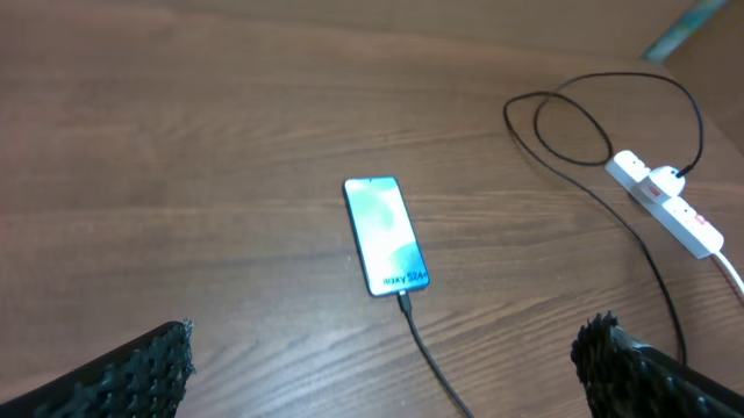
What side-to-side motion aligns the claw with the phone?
2.5 cm to the right

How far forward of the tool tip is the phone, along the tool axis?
30.2 cm

